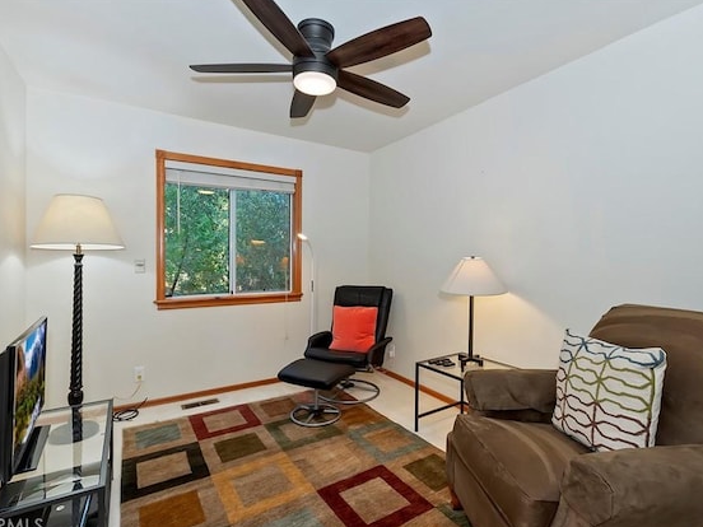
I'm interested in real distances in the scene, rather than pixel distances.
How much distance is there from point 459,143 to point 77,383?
338 cm

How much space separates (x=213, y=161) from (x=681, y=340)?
3501 millimetres

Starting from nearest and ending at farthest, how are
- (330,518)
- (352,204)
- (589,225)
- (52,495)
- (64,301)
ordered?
(52,495) → (330,518) → (589,225) → (64,301) → (352,204)

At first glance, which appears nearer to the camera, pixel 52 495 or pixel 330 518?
pixel 52 495

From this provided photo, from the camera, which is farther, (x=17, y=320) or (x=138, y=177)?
(x=138, y=177)

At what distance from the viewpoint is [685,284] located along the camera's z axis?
1.84 meters

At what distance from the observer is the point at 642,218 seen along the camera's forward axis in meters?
2.00

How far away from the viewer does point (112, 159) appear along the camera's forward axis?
308 cm

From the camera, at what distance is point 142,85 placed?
2772mm

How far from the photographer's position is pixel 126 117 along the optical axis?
3.11 metres

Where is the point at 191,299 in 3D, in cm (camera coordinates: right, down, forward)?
(-141, 32, 340)

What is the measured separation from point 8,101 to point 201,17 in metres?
1.46

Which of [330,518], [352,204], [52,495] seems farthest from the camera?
[352,204]

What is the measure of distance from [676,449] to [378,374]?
119 inches

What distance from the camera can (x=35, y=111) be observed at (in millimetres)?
2816

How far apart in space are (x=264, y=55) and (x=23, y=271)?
230 cm

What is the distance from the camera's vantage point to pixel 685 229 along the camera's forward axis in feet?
6.01

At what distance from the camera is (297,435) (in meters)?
2.66

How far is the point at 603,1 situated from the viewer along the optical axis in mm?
1781

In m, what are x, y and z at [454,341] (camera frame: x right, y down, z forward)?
(0.89, 0.68, 3.21)

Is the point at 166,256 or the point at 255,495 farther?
the point at 166,256

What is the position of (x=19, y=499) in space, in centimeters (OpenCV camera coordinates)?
(-120, 86, 141)

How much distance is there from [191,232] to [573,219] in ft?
10.0
